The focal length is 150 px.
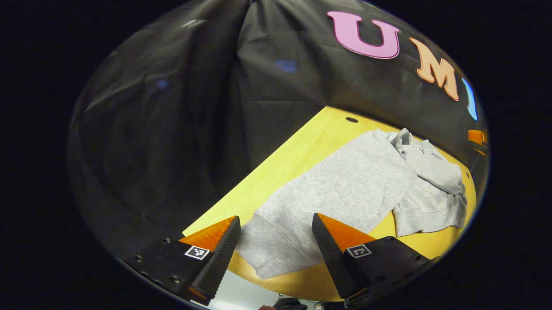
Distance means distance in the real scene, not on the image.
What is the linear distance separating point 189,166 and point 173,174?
7.3 centimetres

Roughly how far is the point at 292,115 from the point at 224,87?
0.340 metres

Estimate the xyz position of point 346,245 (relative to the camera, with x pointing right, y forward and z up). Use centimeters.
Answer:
(5.1, 7.3, -7.4)

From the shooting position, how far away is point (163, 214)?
33.5cm

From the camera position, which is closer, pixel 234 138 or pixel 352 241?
pixel 352 241

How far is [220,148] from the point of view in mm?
584

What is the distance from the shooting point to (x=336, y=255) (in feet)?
0.219

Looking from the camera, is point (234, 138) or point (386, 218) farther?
point (234, 138)

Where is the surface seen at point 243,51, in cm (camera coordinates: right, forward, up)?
(-14.7, 46.5, 52.8)

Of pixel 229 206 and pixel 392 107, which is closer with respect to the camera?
pixel 229 206

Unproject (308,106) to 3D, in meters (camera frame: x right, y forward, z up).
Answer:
(0.149, 0.616, 0.255)

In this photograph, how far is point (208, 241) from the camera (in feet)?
0.263

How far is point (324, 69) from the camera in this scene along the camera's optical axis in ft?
1.571

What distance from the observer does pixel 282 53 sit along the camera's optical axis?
0.467m

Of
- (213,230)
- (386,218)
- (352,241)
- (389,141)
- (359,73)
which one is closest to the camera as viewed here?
(352,241)

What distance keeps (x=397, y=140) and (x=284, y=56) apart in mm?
563

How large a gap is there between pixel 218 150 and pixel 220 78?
0.341 meters

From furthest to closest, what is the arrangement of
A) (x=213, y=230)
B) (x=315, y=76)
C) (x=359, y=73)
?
1. (x=315, y=76)
2. (x=359, y=73)
3. (x=213, y=230)

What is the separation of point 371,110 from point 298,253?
0.662m

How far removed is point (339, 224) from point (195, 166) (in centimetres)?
49.9

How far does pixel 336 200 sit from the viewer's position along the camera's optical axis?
0.598 feet

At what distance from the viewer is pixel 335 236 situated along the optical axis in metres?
0.089

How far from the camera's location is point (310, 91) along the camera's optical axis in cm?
57.0
